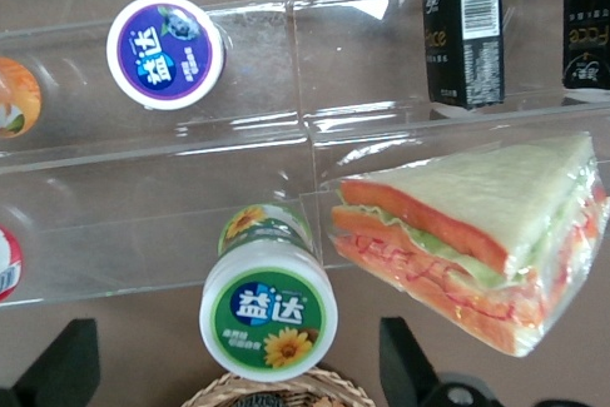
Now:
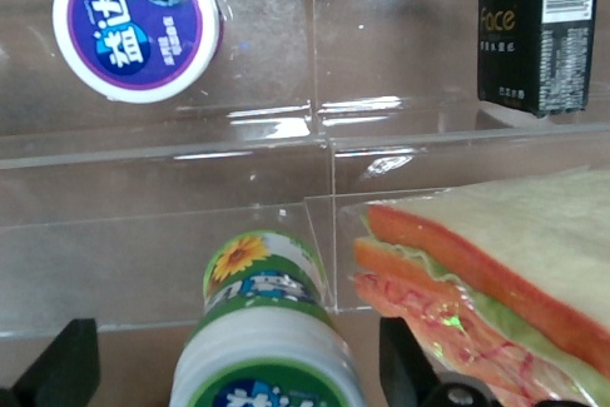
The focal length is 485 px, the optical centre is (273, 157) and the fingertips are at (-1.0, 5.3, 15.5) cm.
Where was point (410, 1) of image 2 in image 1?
[372, 27]
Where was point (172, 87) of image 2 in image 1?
[191, 97]
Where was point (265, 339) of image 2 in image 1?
[263, 256]
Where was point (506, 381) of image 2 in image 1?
[438, 290]
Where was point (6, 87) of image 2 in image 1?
[57, 107]
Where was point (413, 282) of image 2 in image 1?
[373, 231]
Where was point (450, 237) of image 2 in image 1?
[394, 192]
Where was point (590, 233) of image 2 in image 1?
[488, 182]
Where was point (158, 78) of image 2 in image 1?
[182, 90]
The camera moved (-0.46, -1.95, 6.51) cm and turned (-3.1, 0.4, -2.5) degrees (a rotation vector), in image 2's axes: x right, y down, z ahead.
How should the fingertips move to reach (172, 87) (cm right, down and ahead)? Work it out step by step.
Match in image 1: (191, 97)
Lens distortion: small
With the camera's turn undone = (191, 97) rotated by (3.1, -0.4, 2.5) degrees = (190, 66)
Disparity in y = 66 - 87 = -21 px
Pixels from centre = 66 - 157 = -91 px
Depth = (focal length * move down - pixels from centre * move ahead) / disparity = (485 * (-1.95) - (-91) * 6.51) / (-21) = (-945.75 - (-592.41)) / (-21) = -353.34 / (-21) = 16.8 cm
Right of the camera = (x - centre x) * depth / focal length = (172 - 273) * 16.8 / 485 = -3.5 cm
Down from the camera = (y - centre y) * depth / focal length = (87 - 157) * 16.8 / 485 = -2.4 cm
Offset = (right, down, depth) - fingertips = (-3.5, -2.4, 16.8) - (-1.0, 5.3, 15.5) = (-2.5, -7.7, 1.3) cm
Would the fingertips close on that exact spot? no
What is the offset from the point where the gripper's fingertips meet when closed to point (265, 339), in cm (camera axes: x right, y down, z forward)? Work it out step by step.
Match in image 1: (263, 256)
Lens distortion: small
With the camera's turn undone = (263, 256) rotated by (3.1, -0.4, 2.5) degrees = (256, 228)
Disparity in y = 228 - 339 = -111 px
Pixels from centre = 228 - 157 = 71 px
Depth = (focal length * move down - pixels from centre * move ahead) / disparity = (485 * (-1.95) - 71 * 6.51) / (-111) = (-945.75 - 462.21) / (-111) = -1407.96 / (-111) = 12.7 cm
Right of the camera = (x - centre x) * depth / focal length = (265 - 273) * 12.7 / 485 = -0.2 cm
Down from the camera = (y - centre y) * depth / focal length = (339 - 157) * 12.7 / 485 = 4.8 cm
Offset = (right, down, depth) - fingertips = (-0.2, 4.8, 12.7) - (-1.0, 5.3, 15.5) = (0.8, -0.5, -2.8) cm
Would the fingertips close on that exact spot? maybe
